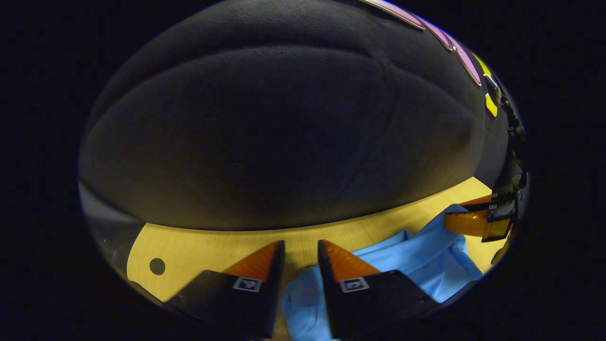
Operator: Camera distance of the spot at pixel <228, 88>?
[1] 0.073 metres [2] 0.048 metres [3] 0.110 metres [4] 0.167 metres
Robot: 1
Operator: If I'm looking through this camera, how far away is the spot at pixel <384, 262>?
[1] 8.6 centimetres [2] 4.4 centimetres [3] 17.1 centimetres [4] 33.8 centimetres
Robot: 3
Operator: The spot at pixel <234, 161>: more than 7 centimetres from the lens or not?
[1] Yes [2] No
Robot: 1
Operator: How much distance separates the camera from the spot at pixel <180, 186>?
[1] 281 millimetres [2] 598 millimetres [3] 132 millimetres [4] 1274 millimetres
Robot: 3
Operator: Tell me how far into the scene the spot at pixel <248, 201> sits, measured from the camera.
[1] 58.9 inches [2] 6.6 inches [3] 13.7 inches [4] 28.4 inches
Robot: 2
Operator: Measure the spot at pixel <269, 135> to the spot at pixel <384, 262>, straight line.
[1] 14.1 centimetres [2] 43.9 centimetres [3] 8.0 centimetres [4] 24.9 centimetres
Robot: 4
